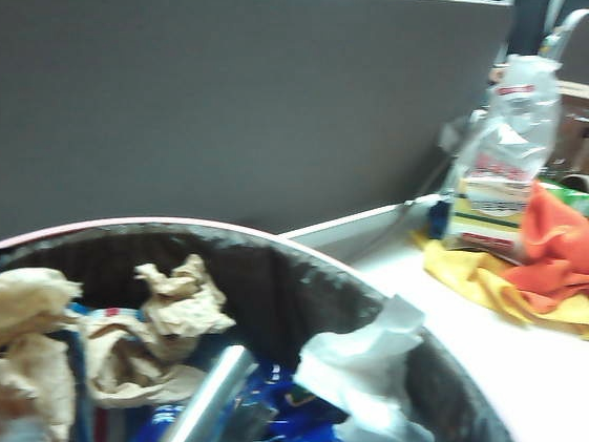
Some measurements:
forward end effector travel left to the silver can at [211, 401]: 6 cm.
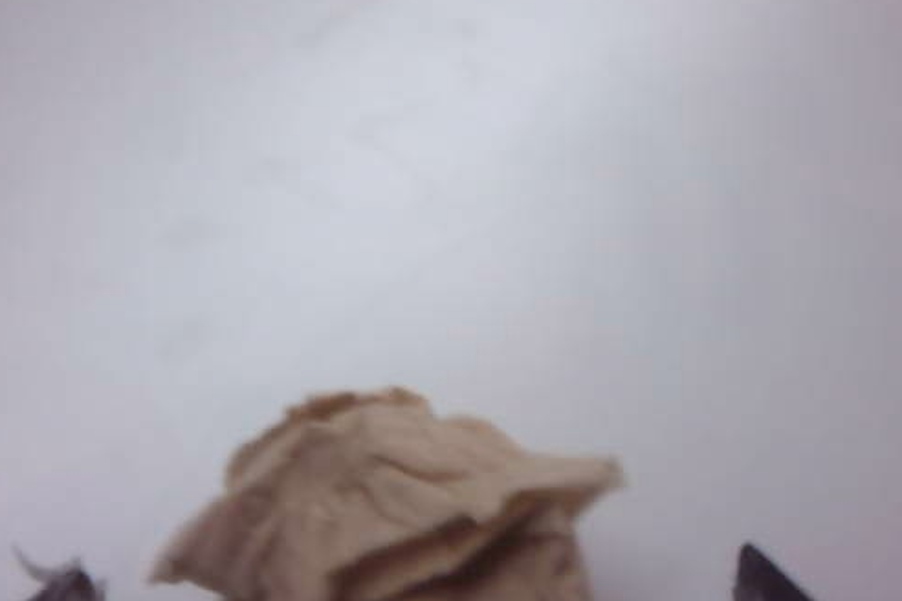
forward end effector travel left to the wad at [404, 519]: 2 cm.
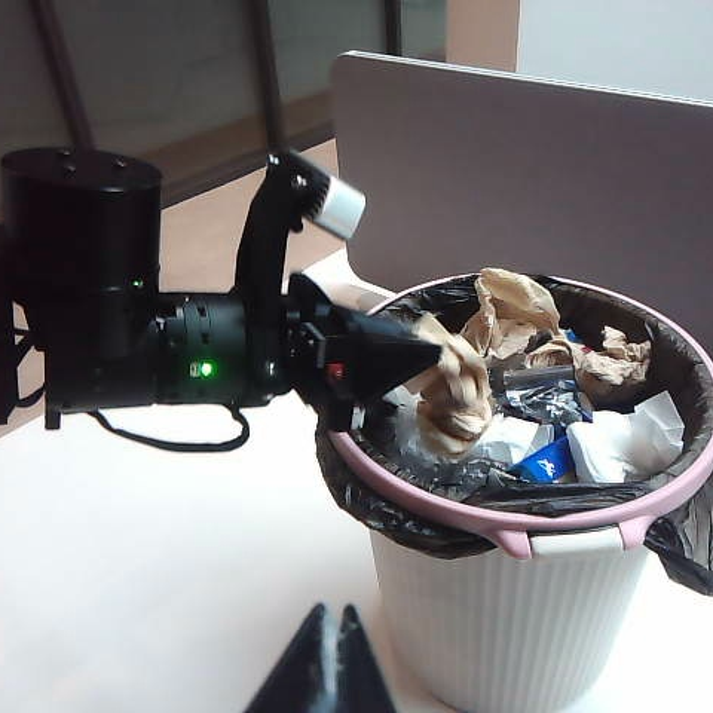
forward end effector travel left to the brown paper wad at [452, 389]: 28 cm.
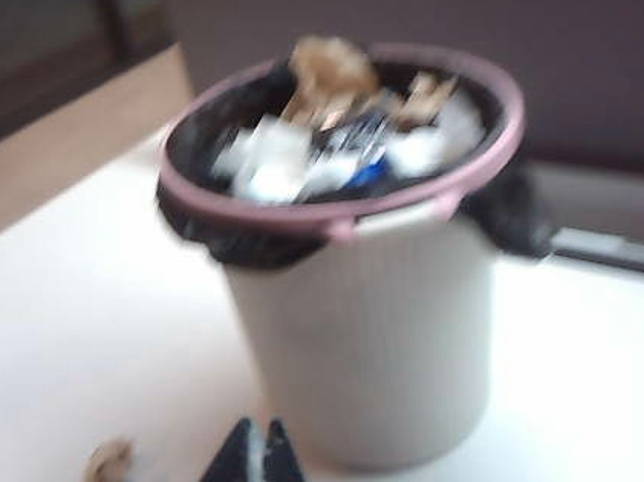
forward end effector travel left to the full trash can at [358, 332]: 25 cm.
